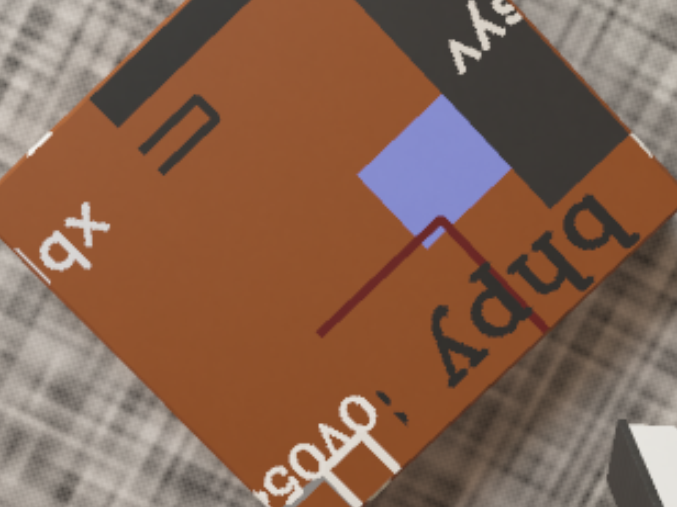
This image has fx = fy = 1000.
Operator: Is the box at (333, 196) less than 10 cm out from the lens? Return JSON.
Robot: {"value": false}
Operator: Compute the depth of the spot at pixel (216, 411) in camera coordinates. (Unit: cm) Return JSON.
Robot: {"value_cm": 17.0}
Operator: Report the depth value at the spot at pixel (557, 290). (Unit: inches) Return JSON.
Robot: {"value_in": 6.7}
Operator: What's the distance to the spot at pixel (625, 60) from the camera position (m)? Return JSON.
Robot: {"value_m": 0.189}
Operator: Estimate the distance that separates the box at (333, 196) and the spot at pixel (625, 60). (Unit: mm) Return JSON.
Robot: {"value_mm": 65}
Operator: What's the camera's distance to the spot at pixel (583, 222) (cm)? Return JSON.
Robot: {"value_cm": 17.1}
